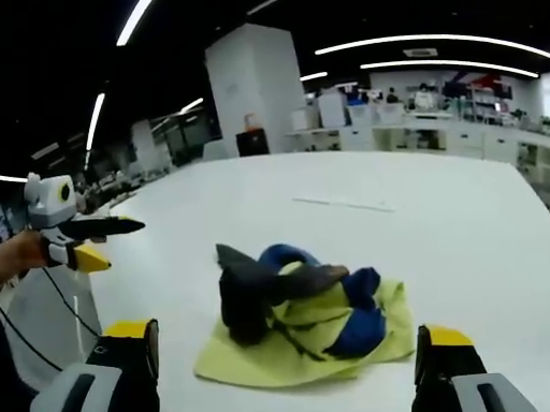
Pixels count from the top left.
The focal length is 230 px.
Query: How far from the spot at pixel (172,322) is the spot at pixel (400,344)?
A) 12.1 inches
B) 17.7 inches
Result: A) 12.1 inches
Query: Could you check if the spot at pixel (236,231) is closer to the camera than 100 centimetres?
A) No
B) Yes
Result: B) Yes
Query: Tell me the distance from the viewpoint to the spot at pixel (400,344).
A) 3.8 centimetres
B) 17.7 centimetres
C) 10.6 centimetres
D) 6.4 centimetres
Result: B) 17.7 centimetres
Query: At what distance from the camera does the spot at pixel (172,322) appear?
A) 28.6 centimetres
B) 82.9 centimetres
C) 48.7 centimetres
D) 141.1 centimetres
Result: A) 28.6 centimetres
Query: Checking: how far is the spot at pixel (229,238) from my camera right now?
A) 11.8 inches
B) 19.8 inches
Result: B) 19.8 inches
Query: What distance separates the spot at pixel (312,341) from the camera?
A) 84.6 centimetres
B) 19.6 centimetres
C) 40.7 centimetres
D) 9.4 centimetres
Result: B) 19.6 centimetres
